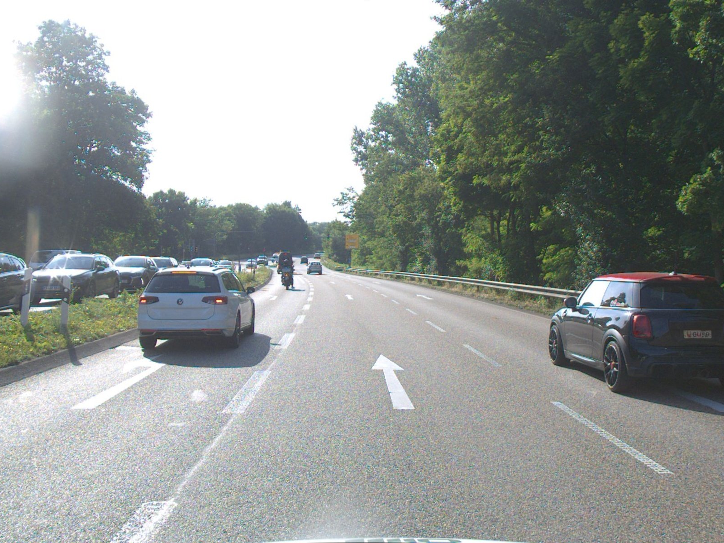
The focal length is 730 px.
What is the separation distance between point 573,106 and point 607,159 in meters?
2.29

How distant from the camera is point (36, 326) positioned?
1293 centimetres

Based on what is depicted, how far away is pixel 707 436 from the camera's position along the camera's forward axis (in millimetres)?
6686

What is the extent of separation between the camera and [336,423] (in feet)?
23.6

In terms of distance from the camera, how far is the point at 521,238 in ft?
127

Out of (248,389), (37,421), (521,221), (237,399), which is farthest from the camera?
(521,221)

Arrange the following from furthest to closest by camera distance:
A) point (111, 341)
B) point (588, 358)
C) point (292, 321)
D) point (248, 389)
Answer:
point (292, 321) > point (111, 341) > point (588, 358) > point (248, 389)

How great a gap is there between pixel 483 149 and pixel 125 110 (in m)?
46.1

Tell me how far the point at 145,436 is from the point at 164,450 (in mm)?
489

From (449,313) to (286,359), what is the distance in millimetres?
11872

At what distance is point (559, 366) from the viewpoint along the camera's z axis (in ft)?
37.2

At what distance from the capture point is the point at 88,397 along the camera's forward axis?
340 inches

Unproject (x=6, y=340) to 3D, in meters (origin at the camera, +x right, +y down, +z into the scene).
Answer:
(-5.43, 1.00, 11.19)

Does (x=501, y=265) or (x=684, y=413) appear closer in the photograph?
(x=684, y=413)

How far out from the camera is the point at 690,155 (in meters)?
23.3

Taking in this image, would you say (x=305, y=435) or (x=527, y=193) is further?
(x=527, y=193)

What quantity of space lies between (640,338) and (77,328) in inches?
404

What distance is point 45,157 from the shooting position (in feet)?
157

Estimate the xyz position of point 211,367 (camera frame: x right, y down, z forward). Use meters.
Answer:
(-2.31, 1.40, 11.20)

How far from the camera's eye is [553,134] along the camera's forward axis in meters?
23.6

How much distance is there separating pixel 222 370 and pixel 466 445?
5.32m

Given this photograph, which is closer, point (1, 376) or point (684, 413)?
point (684, 413)

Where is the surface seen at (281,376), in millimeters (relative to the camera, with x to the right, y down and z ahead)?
(-1125, 1397, 10245)
